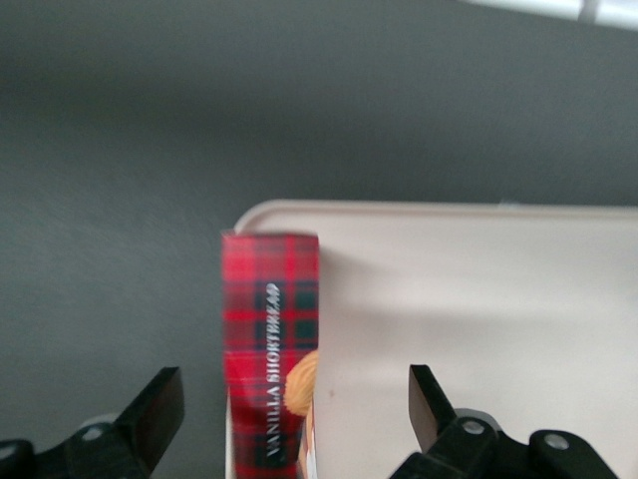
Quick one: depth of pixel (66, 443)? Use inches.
4.0
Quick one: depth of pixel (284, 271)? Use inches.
6.2
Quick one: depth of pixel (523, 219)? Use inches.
11.2
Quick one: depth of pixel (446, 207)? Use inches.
10.8
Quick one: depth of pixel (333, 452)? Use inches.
10.3
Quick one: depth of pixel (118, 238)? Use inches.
10.1
